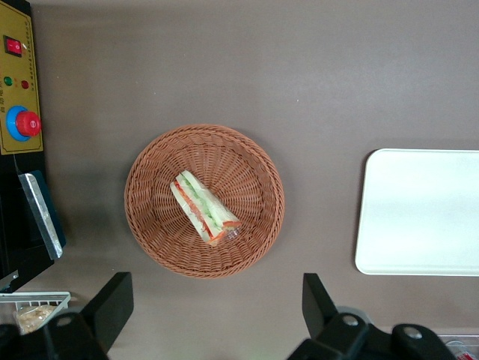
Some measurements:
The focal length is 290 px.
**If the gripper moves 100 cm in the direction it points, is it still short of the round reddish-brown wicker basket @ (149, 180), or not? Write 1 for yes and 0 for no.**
0

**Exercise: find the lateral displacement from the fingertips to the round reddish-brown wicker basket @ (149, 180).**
Should be 6.3 in to the left.

